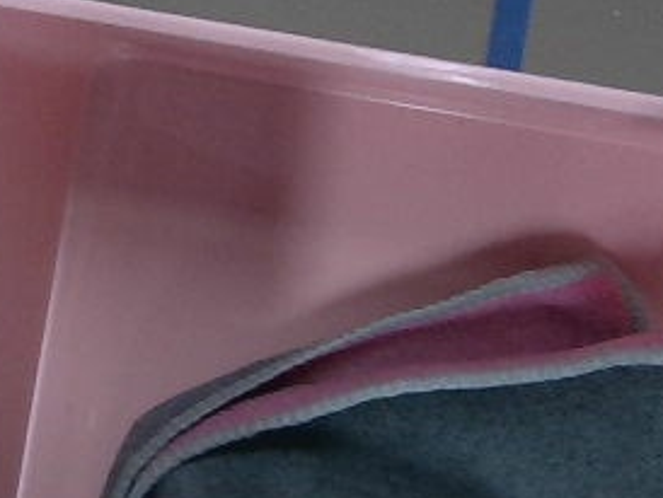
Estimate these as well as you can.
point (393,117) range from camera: 0.322 metres
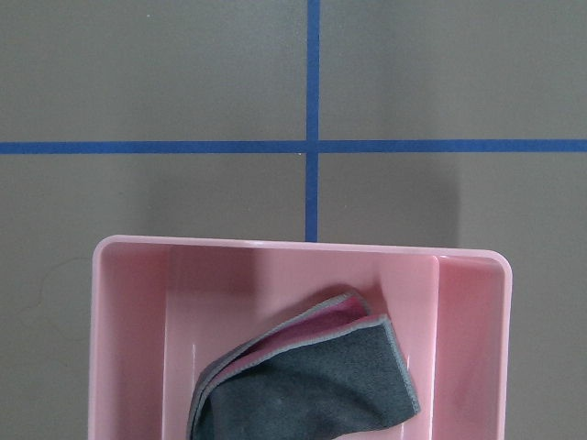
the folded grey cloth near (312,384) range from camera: 0.339 metres
